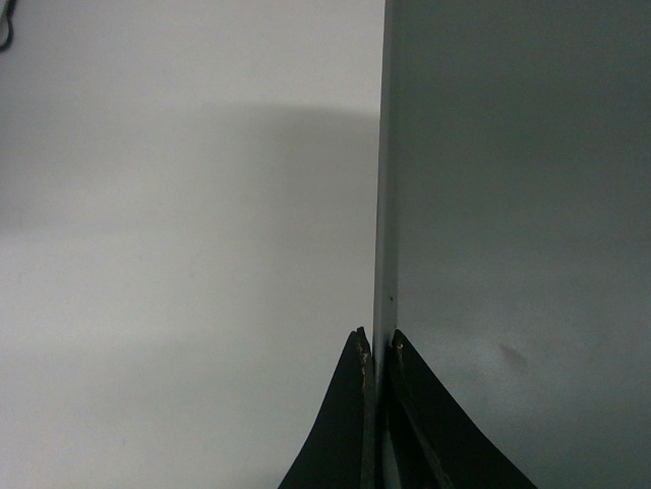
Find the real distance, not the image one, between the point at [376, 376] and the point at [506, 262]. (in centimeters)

5.4 centimeters

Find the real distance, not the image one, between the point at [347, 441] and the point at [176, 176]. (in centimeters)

25.9 centimeters

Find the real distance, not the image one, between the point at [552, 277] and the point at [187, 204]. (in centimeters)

23.1 centimeters

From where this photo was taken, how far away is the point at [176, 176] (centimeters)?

28.5 centimeters

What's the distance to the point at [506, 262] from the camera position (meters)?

0.118 meters

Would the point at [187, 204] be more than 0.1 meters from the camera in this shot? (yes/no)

Yes

